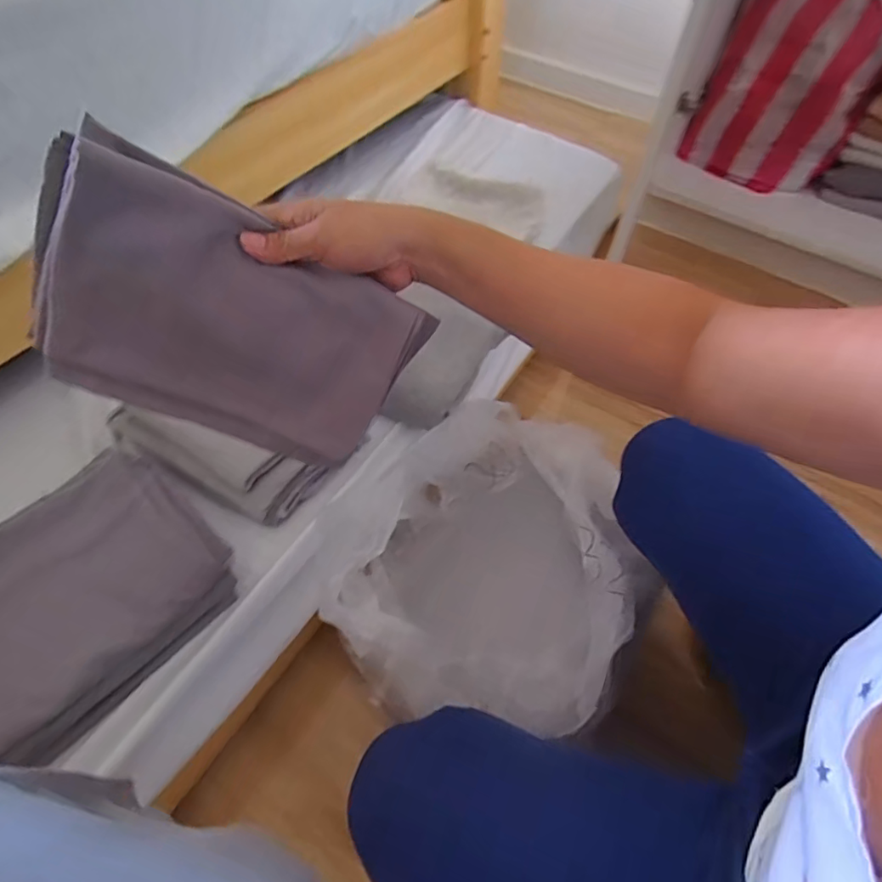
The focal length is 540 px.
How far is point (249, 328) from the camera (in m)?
0.36
